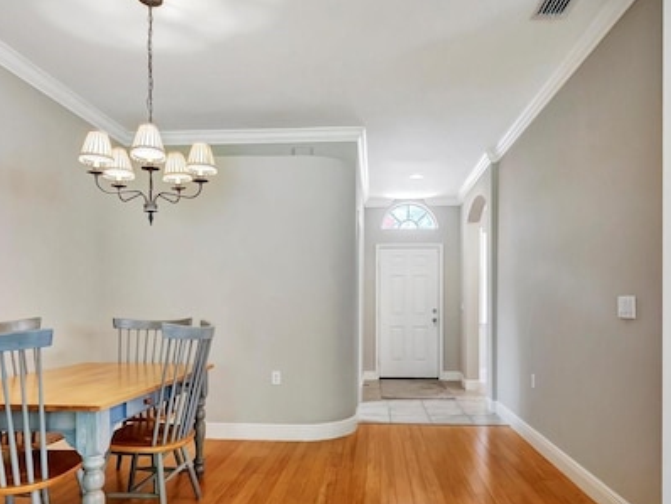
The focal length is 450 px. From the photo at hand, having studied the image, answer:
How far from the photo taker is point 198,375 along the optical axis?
7.82ft

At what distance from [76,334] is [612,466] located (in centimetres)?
382

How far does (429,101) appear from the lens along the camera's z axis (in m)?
3.69

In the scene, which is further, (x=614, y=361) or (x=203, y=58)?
(x=203, y=58)

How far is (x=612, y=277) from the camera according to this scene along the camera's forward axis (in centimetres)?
244

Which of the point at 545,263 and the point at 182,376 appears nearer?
the point at 182,376

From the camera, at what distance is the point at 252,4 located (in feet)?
8.50

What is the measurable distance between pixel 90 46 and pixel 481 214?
481 cm

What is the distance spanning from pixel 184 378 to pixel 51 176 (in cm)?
211

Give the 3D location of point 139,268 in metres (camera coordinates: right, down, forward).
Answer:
(-1.72, 0.18, 4.02)

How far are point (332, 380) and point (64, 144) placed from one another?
2.82 metres

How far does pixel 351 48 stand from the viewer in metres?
2.98

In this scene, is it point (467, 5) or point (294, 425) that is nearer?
point (467, 5)

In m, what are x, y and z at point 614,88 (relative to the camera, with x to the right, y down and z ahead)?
(1.51, -0.86, 2.54)

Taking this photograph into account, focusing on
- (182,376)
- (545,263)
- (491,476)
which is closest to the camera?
(182,376)

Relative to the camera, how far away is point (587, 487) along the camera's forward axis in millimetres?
2528

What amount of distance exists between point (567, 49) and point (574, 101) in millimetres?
311

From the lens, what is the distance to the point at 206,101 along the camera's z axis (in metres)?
3.74

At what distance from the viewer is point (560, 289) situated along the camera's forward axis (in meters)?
3.10

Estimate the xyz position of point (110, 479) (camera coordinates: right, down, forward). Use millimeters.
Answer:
(-1462, 1489, 2797)

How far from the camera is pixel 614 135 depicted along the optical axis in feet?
8.23

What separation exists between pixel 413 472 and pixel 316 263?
6.09ft

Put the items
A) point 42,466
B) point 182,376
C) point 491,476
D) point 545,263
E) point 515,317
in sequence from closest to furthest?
point 42,466, point 182,376, point 491,476, point 545,263, point 515,317
